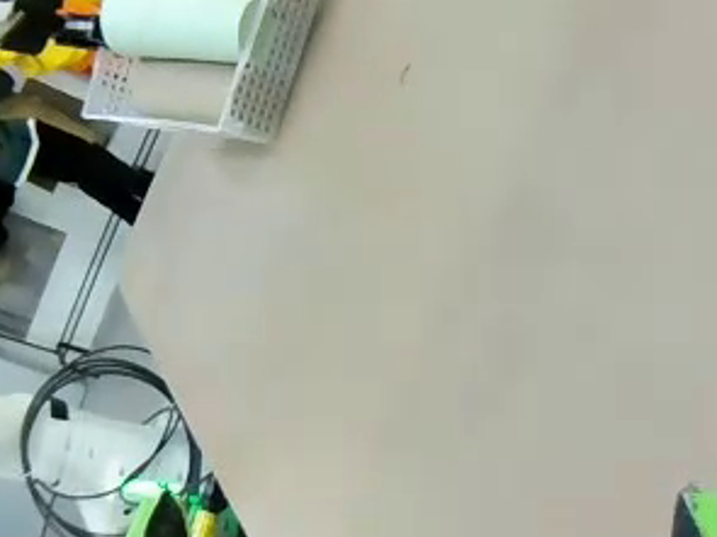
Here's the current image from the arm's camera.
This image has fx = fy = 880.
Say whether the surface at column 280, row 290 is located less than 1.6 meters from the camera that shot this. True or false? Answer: true
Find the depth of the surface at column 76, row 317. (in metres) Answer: about 4.420 meters
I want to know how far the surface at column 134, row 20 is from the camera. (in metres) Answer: about 0.841 meters
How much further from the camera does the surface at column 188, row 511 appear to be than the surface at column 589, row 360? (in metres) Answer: about 0.597 meters
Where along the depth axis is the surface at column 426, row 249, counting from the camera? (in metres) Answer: about 0.553 meters
